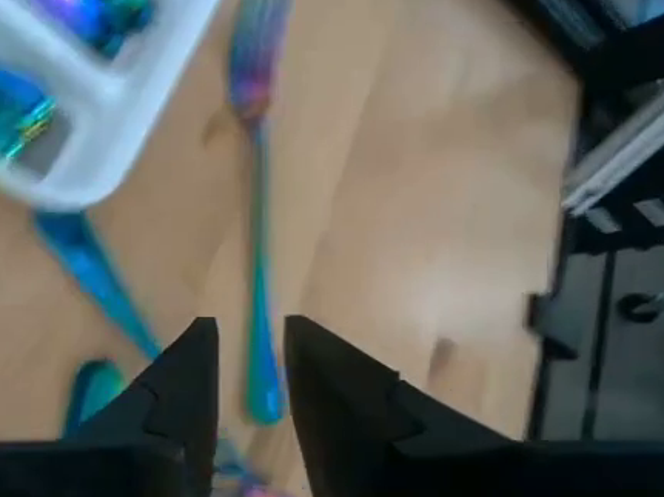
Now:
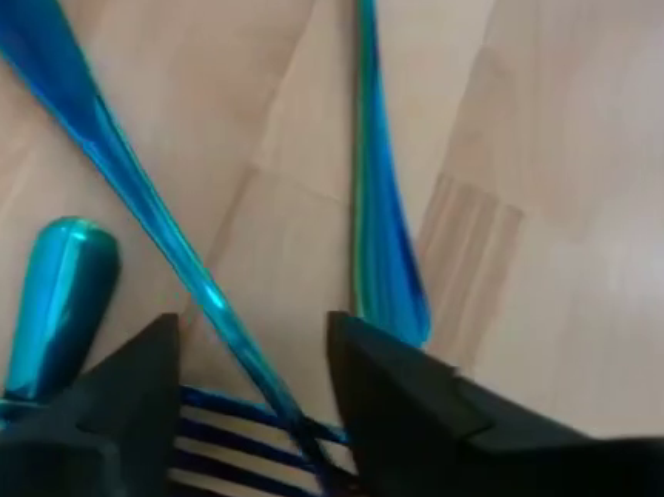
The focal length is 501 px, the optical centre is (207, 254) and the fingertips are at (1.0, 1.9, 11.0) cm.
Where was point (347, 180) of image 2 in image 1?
[242, 328]
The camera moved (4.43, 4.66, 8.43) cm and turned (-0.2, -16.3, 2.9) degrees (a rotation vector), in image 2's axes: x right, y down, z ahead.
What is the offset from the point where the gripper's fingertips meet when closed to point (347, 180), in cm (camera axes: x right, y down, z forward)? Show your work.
Same point in image 1: (242, 328)
Lens distortion: small
Without the rotation = (242, 328) rotated by (0.2, 16.3, -2.9) degrees = (396, 325)
Shift in y = 325 - 180 = 145 px
Pixels from centre = 325 - 254 = 71 px
Depth = (focal length × move down - pixels from centre × move ahead) / shift = (501 × 4.66 - 71 × 8.43) / 145 = (2334.66 - 598.53) / 145 = 1736.13 / 145 = 12.0 cm
Right of the camera = (x - centre x) × depth / focal length = (347 - 207) × 12.0 / 501 = 3.4 cm
Down from the camera = (y - centre y) × depth / focal length = (180 - 254) × 12.0 / 501 = -1.8 cm
Offset = (right, down, depth) - fingertips = (3.4, -1.8, 12.0) - (1.0, 1.9, 11.0) = (2.4, -3.7, 1.0) cm
If I closed now, would that point be between the fingertips? no
